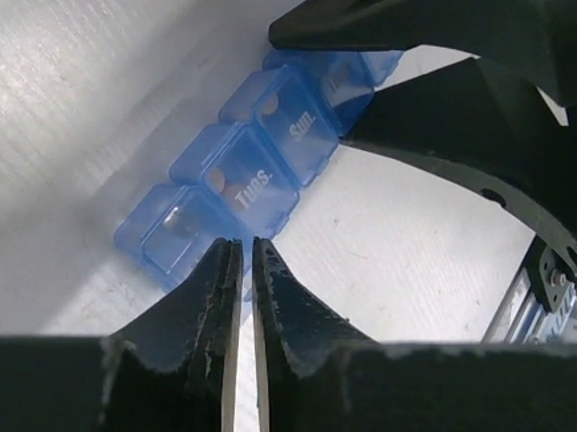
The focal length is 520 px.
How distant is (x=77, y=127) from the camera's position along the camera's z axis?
146mm

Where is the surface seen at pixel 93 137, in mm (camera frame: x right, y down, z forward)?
(-58, -23, 150)

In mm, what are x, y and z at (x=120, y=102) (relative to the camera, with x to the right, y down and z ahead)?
(-52, -35, 154)

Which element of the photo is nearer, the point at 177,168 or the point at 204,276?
the point at 204,276

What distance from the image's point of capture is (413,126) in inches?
7.39

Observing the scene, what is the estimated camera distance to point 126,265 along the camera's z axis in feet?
0.539

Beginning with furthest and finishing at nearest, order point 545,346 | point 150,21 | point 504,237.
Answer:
point 504,237
point 150,21
point 545,346

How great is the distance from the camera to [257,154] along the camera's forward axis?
6.59 inches

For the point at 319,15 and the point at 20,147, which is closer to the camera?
the point at 20,147

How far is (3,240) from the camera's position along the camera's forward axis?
0.136 meters

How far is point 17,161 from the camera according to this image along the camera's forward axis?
0.135 metres

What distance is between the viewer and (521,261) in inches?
15.39

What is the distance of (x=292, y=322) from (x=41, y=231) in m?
0.092

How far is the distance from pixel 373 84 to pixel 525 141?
6.2 cm

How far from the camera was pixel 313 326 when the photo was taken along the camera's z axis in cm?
8.4

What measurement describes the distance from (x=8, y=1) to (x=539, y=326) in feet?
1.420

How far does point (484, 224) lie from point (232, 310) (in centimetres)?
27.5

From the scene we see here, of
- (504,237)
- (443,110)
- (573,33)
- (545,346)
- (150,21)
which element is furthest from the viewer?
(504,237)

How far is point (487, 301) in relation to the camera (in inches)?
14.09

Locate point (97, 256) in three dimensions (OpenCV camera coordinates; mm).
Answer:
(-59, 12, 156)

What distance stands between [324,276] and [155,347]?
0.546 feet

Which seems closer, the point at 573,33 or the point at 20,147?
the point at 573,33

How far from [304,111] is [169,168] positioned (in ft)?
0.165
